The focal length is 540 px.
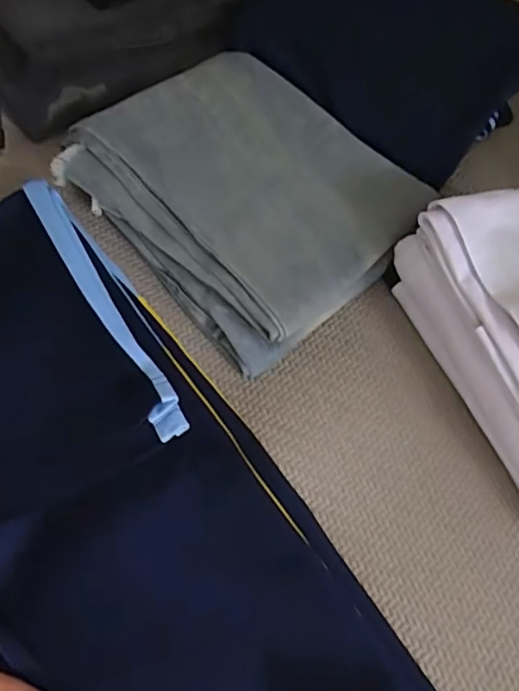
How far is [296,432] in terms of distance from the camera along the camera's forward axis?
1.324 ft

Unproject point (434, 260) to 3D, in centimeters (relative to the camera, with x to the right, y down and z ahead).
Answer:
(13.5, -6.5, 41.7)

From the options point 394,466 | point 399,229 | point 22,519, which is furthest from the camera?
point 399,229

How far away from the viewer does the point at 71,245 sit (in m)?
0.42

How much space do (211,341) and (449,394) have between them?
0.662ft

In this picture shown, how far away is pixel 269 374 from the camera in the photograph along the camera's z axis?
0.43 meters

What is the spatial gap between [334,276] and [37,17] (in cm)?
34.1

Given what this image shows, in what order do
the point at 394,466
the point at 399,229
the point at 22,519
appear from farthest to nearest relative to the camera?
the point at 399,229, the point at 394,466, the point at 22,519

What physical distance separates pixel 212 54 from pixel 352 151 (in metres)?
0.18

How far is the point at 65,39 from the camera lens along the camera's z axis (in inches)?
18.98

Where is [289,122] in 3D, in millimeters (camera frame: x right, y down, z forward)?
(26, -194, 473)

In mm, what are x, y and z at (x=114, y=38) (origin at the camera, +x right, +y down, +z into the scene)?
(-133, -281, 497)

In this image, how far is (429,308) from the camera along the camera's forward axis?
1.425 ft

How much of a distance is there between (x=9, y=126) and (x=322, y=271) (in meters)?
0.33

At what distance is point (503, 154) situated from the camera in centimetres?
55.2

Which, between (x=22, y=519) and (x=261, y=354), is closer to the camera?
(x=22, y=519)

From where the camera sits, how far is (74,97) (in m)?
0.50

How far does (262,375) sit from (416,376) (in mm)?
128

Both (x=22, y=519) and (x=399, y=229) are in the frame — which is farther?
(x=399, y=229)

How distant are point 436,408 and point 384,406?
0.05 m

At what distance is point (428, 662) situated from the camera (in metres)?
0.35

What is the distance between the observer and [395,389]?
1.414ft
